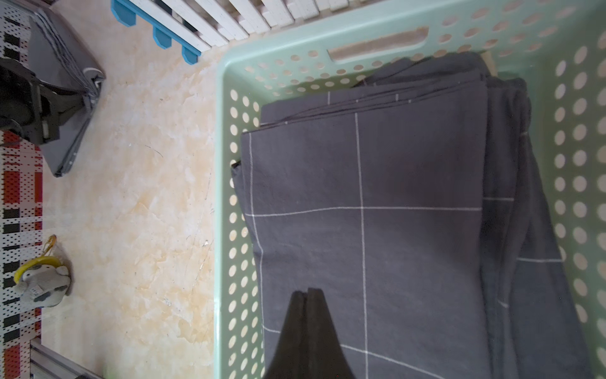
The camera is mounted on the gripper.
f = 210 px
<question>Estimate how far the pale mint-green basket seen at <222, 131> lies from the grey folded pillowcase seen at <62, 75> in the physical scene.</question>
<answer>Just about 18 inches.</answer>
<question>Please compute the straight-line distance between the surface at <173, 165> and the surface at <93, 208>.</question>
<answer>Somewhere around 9 inches.</answer>
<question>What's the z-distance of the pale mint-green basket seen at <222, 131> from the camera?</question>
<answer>About 7 inches from the camera.</answer>
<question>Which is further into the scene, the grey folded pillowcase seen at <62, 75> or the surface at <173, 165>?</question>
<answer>Looks like the grey folded pillowcase seen at <62, 75>.</answer>
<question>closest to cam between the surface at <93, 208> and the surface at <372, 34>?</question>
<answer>Looks like the surface at <372, 34>.</answer>
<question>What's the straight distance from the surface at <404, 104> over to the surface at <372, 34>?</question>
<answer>My estimate is 2 inches.</answer>
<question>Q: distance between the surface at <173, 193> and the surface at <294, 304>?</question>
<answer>My estimate is 12 inches.</answer>
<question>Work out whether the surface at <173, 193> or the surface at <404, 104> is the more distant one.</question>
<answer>It's the surface at <173, 193>.</answer>
